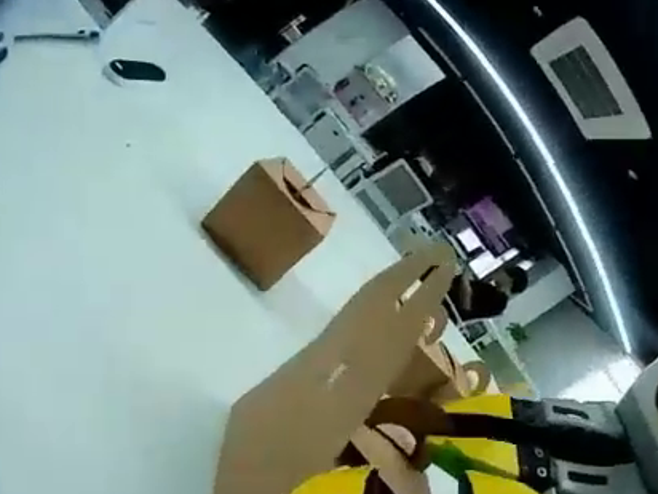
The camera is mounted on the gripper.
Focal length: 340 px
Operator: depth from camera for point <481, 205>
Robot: 121.4 in
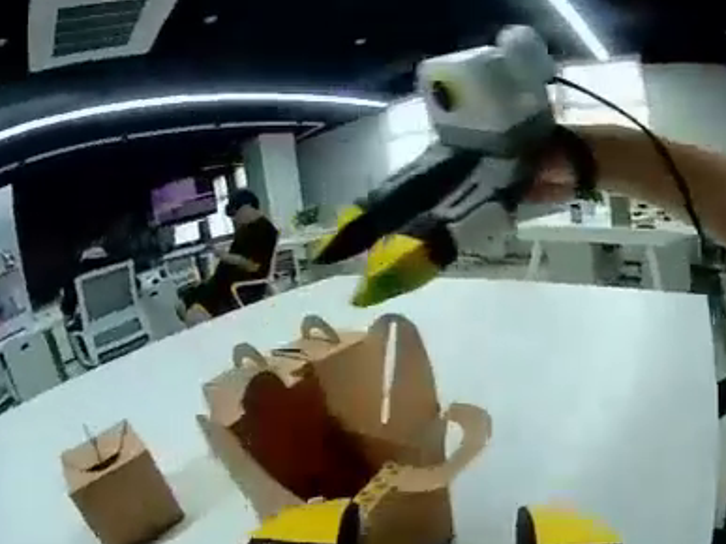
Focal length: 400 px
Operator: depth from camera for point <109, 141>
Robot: 162.0 in
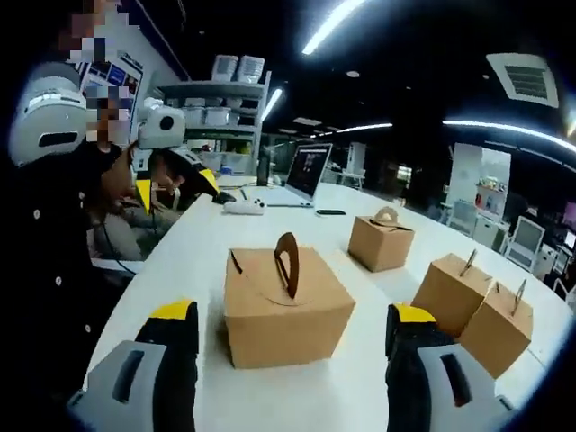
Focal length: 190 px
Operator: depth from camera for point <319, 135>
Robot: 228.5 in
